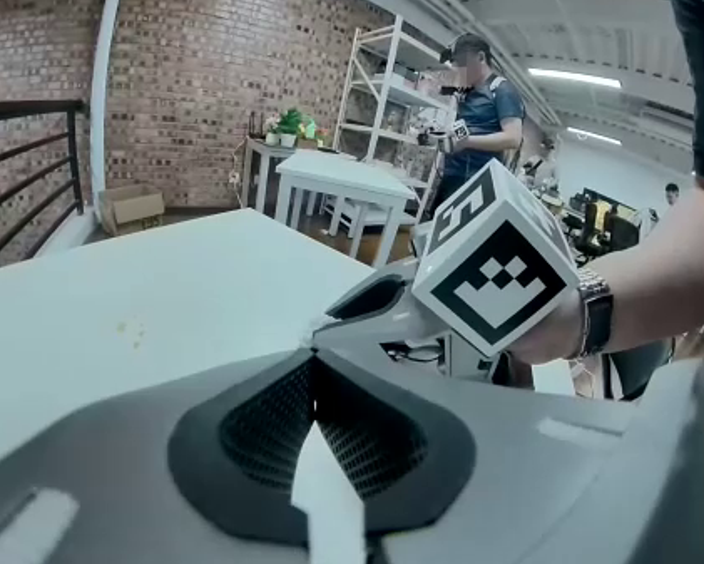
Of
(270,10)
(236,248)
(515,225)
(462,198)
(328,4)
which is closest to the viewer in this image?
(515,225)

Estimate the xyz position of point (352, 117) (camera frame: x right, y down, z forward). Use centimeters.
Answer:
(3.8, -165.8, 223.7)

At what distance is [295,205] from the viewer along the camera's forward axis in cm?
171.3

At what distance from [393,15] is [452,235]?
3199 mm

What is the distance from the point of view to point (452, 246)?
129mm

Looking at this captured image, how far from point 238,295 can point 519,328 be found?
0.255 m

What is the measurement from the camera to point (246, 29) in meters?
1.263

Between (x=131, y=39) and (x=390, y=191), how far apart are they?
215.2 centimetres

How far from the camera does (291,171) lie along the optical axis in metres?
0.913

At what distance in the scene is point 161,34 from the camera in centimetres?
95.3

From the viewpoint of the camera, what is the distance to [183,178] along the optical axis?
1718 millimetres

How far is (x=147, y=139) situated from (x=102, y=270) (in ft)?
6.661

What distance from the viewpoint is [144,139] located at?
1358mm

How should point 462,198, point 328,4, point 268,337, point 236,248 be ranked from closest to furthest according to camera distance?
point 462,198 → point 268,337 → point 236,248 → point 328,4

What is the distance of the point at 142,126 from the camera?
1292mm

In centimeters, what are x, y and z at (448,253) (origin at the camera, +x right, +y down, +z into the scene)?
(5.0, -1.3, 12.8)

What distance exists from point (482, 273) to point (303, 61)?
2503 millimetres

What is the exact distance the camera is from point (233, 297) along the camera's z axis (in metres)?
0.261

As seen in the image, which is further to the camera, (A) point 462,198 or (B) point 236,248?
(B) point 236,248

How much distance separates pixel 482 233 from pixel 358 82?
2.565 m

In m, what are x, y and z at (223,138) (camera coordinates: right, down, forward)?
(-1.073, -1.185, 1.716)

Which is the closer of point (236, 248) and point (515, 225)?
point (515, 225)

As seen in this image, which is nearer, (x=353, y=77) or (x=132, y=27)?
(x=132, y=27)
